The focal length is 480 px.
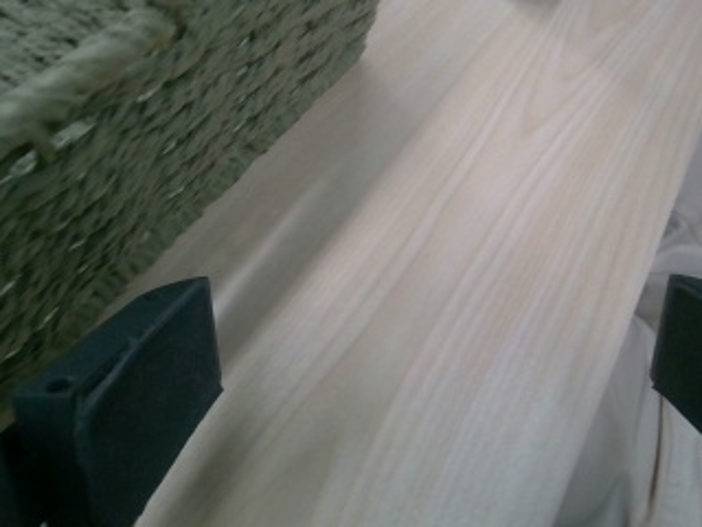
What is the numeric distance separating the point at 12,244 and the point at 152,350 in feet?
0.118

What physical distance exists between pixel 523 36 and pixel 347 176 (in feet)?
0.386

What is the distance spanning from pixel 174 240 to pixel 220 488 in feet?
0.227

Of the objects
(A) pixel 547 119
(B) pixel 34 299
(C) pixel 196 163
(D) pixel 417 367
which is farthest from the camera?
(A) pixel 547 119

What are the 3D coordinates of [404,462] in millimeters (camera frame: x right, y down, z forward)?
(16, 57, 136)

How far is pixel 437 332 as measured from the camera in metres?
0.152

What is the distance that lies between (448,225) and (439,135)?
3.8cm

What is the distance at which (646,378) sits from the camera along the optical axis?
0.243m

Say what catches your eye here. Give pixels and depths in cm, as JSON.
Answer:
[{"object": "basket", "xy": [88, 154], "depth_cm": 8.7}]

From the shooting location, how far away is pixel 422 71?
189 mm

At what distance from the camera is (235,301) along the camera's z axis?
0.466 feet

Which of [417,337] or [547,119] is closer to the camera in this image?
[417,337]

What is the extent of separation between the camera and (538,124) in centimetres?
19.4

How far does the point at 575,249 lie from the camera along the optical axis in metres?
0.176

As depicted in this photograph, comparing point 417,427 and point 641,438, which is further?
point 641,438

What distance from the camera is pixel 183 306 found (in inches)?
3.19

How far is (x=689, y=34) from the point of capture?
0.798 feet

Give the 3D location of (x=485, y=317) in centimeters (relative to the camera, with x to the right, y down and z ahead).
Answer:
(4.6, 1.8, 15.8)
